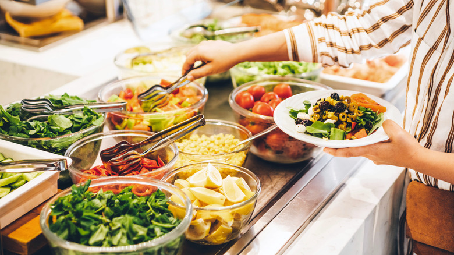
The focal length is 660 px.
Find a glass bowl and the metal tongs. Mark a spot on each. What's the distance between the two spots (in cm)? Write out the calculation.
Glass bowl: at (109, 140), depth ~ 128.7 cm
Metal tongs: at (50, 109), depth ~ 128.8 cm
Difference across the image ~ 12.8 cm
Depth difference = 128.8 - 128.7 = 0.1 cm
Straight-line distance = sqrt(difference across the image**2 + depth difference**2) = sqrt(12.8**2 + 0.1**2) = 12.8 cm
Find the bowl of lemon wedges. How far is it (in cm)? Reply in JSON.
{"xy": [216, 199], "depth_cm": 110.8}
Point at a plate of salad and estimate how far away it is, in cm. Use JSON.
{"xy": [335, 117], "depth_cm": 121.8}
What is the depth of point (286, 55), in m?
1.456
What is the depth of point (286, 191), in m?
1.306
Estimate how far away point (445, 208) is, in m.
1.311
